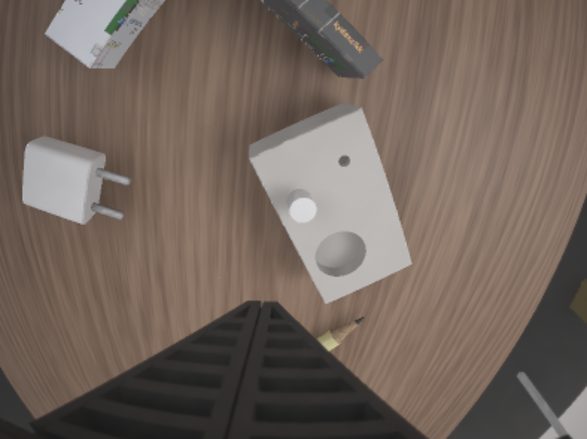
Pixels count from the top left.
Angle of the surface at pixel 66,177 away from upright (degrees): 90
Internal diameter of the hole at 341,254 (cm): 2.5
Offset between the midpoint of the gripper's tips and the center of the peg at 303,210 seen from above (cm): 2.7
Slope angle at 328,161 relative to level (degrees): 0
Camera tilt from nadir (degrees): 26
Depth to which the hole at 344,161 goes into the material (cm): 0.4
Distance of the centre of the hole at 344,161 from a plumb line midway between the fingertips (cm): 5.2
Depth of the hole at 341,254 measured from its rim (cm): 0.8
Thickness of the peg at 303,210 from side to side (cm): 1.1
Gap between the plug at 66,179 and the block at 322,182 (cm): 5.9
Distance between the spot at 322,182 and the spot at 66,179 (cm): 11.9
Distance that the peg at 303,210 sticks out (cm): 1.0
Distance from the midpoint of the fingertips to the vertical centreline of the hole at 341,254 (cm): 4.0
